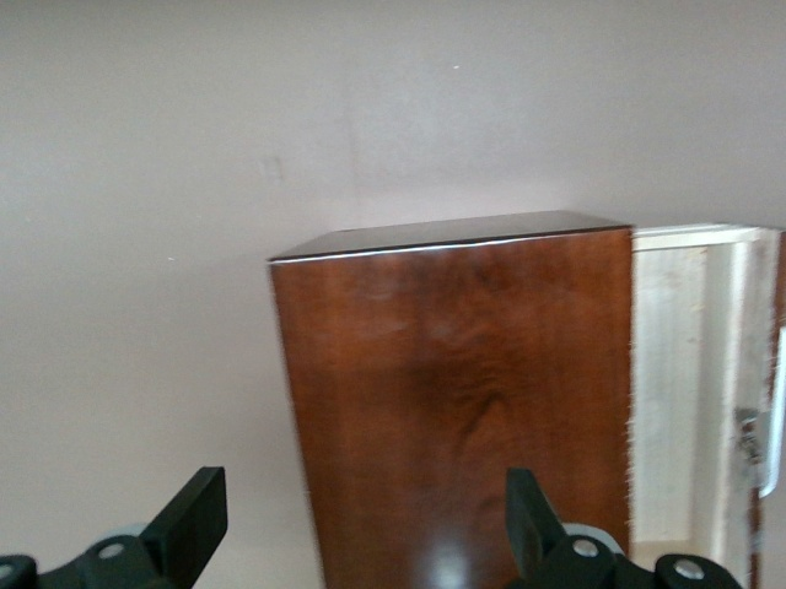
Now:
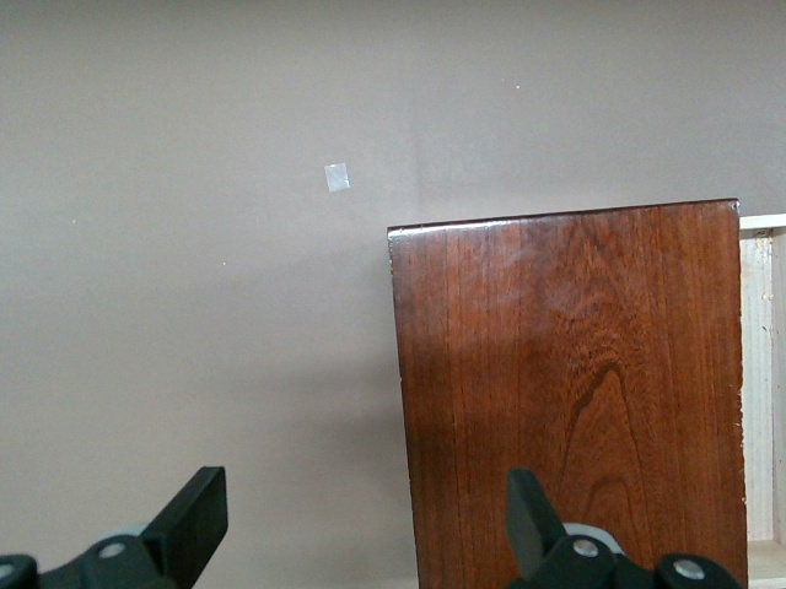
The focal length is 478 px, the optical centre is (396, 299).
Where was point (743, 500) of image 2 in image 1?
[629, 521]
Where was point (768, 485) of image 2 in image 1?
[687, 490]
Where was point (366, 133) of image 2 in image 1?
[298, 123]
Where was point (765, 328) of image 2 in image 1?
[693, 340]
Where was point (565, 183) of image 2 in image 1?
[509, 171]
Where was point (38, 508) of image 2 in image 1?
[35, 474]
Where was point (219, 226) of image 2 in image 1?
[162, 222]
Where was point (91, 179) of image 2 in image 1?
[38, 178]
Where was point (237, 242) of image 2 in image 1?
[181, 237]
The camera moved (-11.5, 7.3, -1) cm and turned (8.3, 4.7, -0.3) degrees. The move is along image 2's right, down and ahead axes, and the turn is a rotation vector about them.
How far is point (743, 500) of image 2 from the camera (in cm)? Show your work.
Match in image 1: (629, 521)
Lens distortion: small
With the camera's turn undone = (629, 521) rotated by (-8.3, -4.7, 0.3) degrees = (597, 603)
Shift in x = 597 − 743 = -146 px
Pixels from centre = 597 − 396 = 201 px
Depth = (focal length × move right − pixels from centre × move ahead) / shift = (478 × (-11.5) − 201 × (-1)) / (-146) = (-5497 − (-201)) / (-146) = -5296 / (-146) = 36.3 cm
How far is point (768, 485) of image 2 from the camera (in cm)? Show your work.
Match in image 1: (687, 490)
Lens distortion: small
With the camera's turn undone = (687, 490) rotated by (-8.3, -4.7, 0.3) degrees = (653, 566)
Shift in x = 653 − 768 = -115 px
Pixels from centre = 653 − 396 = 257 px
Depth = (focal length × move right − pixels from centre × move ahead) / shift = (478 × (-11.5) − 257 × (-1)) / (-115) = (-5497 − (-257)) / (-115) = -5240 / (-115) = 45.6 cm
